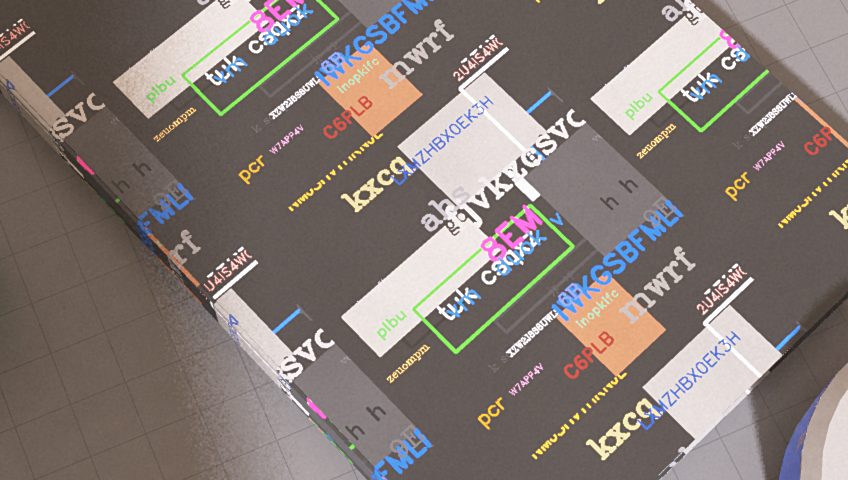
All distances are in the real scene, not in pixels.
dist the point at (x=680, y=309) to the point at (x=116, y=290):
145 millimeters
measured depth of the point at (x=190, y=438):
447 millimeters
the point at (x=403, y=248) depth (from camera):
450 millimeters
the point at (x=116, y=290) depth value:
461 millimeters
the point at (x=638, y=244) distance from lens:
452 millimeters
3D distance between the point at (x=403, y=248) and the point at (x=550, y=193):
41 millimeters
